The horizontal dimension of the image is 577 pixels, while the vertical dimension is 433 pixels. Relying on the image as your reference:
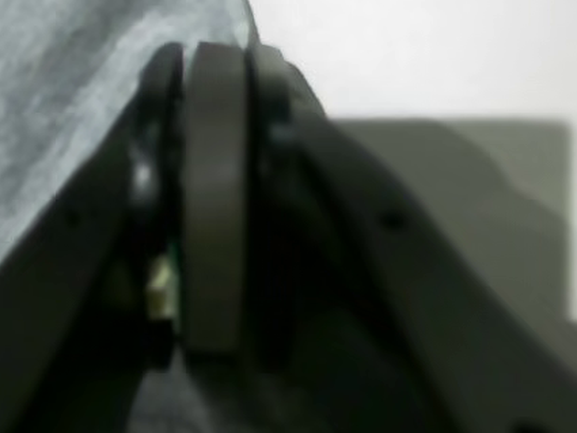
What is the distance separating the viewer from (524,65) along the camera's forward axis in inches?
4.09

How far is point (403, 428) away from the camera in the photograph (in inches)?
2.78

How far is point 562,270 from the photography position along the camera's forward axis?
0.109 meters

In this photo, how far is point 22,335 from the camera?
0.066 meters

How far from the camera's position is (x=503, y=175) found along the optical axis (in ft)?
0.354

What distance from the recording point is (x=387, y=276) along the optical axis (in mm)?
75

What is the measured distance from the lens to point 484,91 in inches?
4.15

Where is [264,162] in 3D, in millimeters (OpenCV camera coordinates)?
(-3, -7, 95)

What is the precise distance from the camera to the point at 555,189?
0.352 feet

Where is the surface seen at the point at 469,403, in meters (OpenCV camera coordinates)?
(0.014, 0.015, 0.062)

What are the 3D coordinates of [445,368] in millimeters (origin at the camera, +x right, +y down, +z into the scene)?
(13, 13, 65)

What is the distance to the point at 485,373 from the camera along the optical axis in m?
0.065
